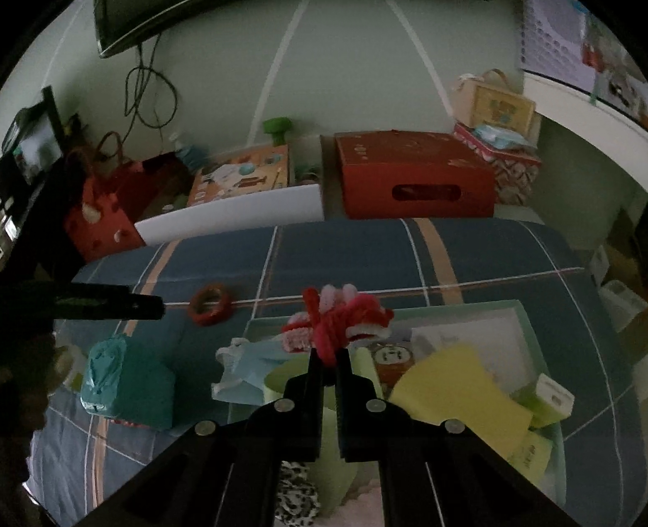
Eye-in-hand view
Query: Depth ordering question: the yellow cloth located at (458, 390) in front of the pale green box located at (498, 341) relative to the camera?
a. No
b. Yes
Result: b
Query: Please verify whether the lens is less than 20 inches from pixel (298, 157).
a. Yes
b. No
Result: b
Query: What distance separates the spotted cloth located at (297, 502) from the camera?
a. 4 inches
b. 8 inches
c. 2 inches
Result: a
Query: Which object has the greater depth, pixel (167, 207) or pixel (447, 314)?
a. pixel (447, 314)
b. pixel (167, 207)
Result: b
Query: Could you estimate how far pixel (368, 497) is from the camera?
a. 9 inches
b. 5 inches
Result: b
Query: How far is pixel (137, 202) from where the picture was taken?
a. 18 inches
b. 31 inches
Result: a
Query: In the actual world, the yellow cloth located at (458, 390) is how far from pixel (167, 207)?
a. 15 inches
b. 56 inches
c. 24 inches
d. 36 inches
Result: c
